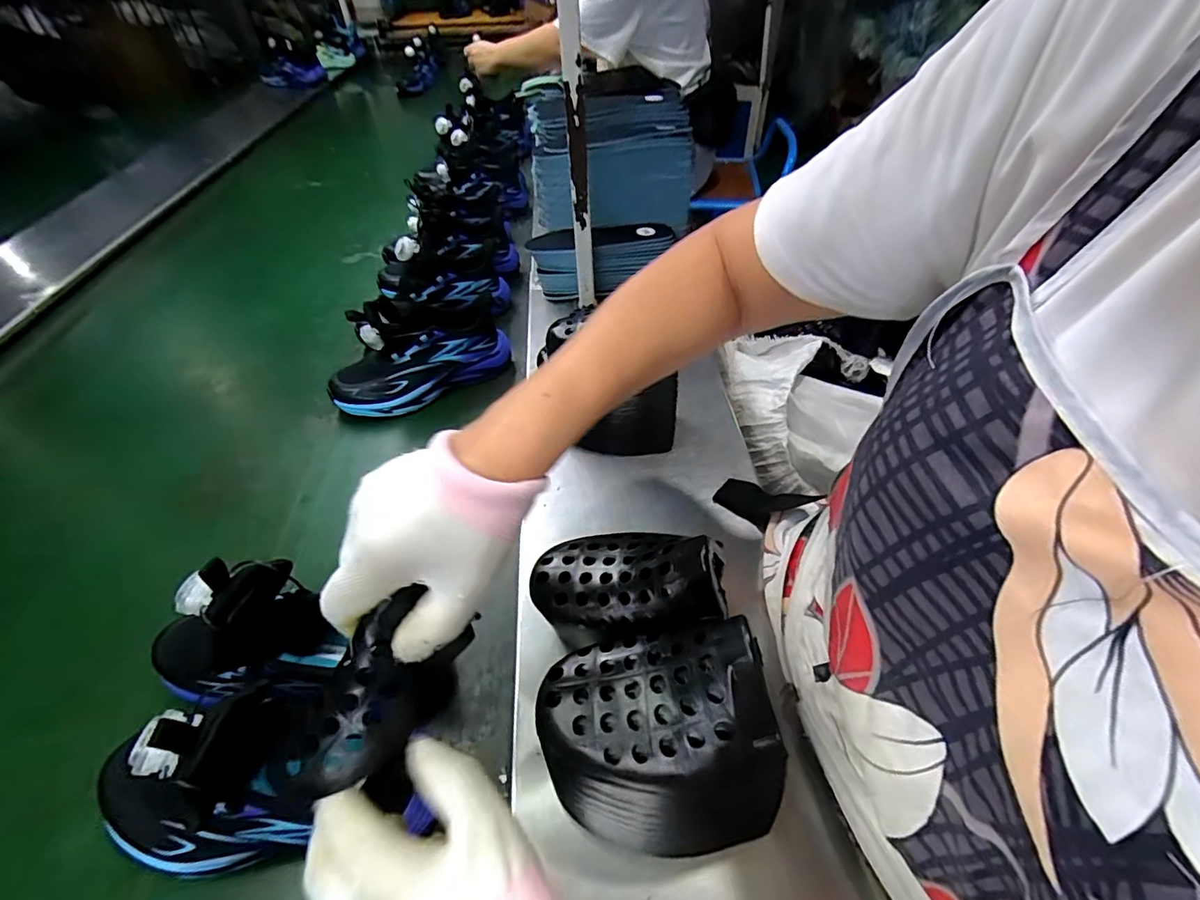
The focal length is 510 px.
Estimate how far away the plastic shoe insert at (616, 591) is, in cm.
32.9
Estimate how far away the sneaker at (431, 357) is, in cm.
63.3
